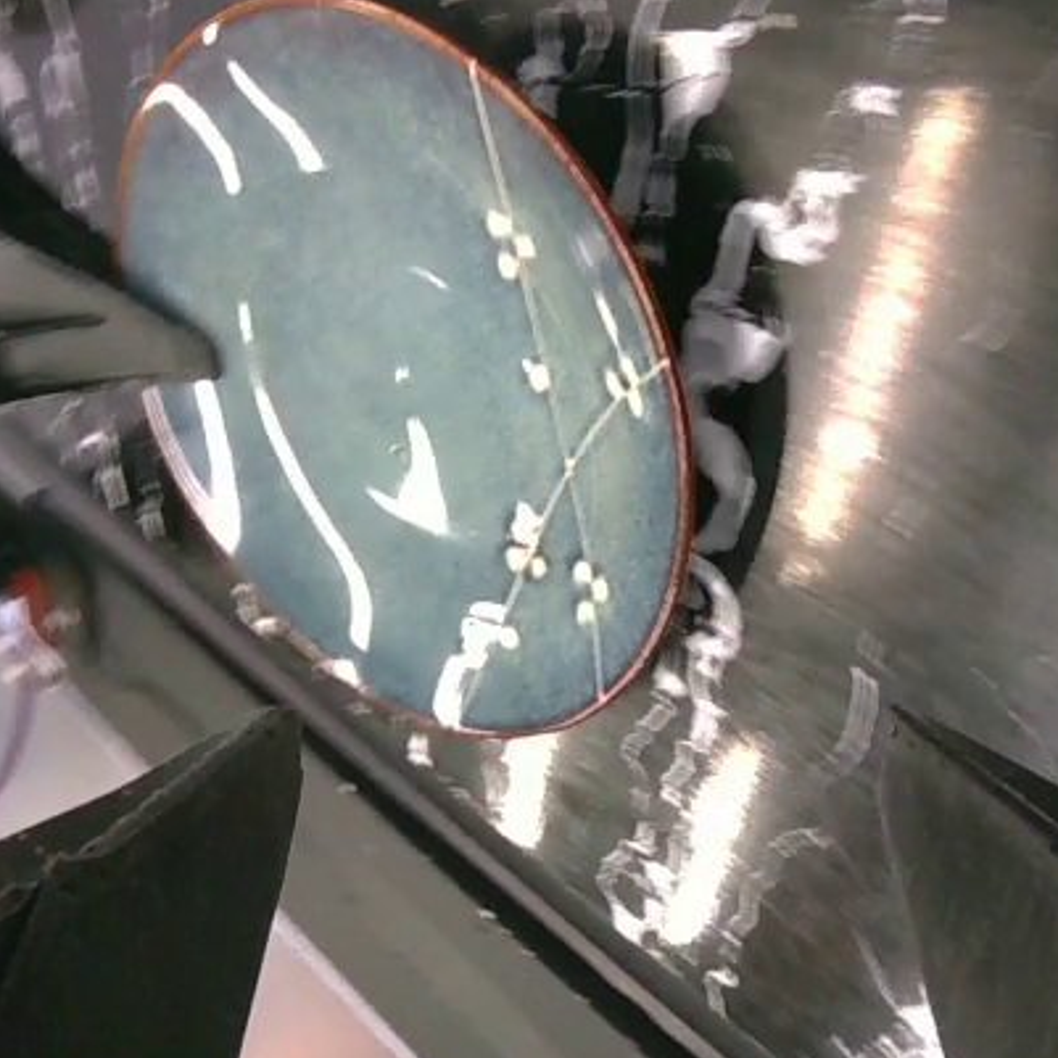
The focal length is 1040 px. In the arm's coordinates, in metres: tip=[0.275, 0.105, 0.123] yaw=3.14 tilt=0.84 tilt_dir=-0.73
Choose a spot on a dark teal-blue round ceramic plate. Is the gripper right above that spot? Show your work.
Dark teal-blue round ceramic plate: at (436, 457)
Where the gripper would land: (917, 542)
Gap right in the picture ≈ -0.134 m
Gap up in the picture ≈ 0.006 m
Picture right, in the arm's axes = (cos(yaw), sin(yaw)) = (cos(3.14), sin(3.14)) = (-1.000, 0.002)
Picture up, in the arm's axes = (-sin(yaw), cos(yaw)) = (-0.002, -1.000)
Move = gap right × picture right + gap up × picture up = -0.134 × (-1.000, 0.002) + 0.006 × (-0.002, -1.000) = (0.134, -0.006) m
Target = tip + move = (0.275, 0.105) + (0.134, -0.006) = (0.409, 0.099) m
Length of the move = √(0.134² + (-0.006)²) = 0.134 m
Lined up (within 0.02 m)? 0.134 ≥ 0.02, so no
